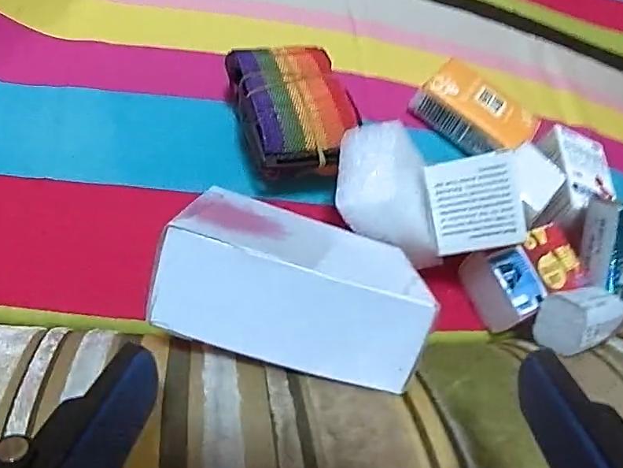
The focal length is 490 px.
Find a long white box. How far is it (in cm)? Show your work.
Location: (294, 299)
Edge pixels: (159, 249), (427, 335)
Apparent size = √((427 − 159)² + (335 − 249)²) = 281 px
Real size ≈ 8.6 cm
Depth = focal length × real size ÷ apparent size = 490 × 8.6 ÷ 281 = 15.0 cm
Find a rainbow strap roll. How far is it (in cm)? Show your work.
Location: (294, 109)
Edge pixels: (235, 114), (356, 107)
Apparent size = √((356 − 235)² + (114 − 107)²) = 121 px
Real size ≈ 5.9 cm
Depth = focal length × real size ÷ apparent size = 490 × 5.9 ÷ 121 = 23.9 cm
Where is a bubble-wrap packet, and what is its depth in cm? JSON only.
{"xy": [384, 187], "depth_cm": 19.8}
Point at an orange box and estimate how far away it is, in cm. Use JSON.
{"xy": [473, 105], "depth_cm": 28.0}
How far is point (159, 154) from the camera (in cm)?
22.8
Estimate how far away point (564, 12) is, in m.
0.504
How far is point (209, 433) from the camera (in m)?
0.123
